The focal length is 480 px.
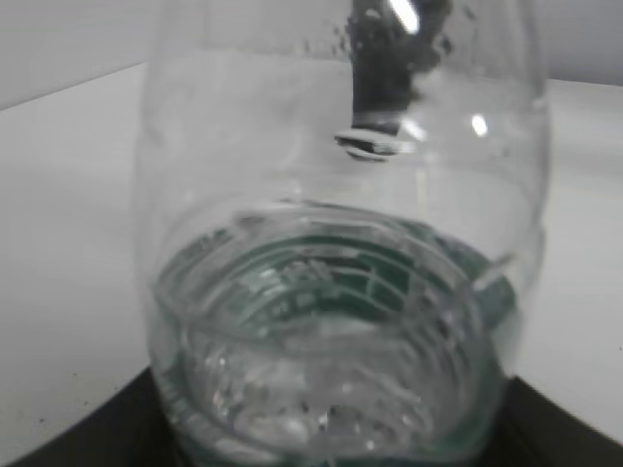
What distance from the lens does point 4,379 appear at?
0.555ft

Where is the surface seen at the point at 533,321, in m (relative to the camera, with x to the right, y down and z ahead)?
(0.093, 0.044, 0.203)

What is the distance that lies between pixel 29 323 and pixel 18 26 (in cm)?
33.2

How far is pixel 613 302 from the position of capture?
214 mm

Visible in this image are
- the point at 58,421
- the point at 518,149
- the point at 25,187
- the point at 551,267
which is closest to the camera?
the point at 58,421

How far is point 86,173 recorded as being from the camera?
1.036 feet

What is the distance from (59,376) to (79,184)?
0.163 m

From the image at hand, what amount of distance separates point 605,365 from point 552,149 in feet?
0.757

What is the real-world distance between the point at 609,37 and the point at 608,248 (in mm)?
405

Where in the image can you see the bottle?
[342,272]

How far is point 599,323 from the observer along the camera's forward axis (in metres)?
0.202

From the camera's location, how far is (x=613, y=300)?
0.216 metres

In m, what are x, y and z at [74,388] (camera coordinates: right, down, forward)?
(-0.082, 0.059, 0.166)

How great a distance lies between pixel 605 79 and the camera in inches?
22.32

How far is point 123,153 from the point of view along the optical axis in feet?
1.138

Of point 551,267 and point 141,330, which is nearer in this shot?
point 141,330

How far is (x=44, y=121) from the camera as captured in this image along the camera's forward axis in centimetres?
39.3

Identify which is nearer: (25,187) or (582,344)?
(582,344)
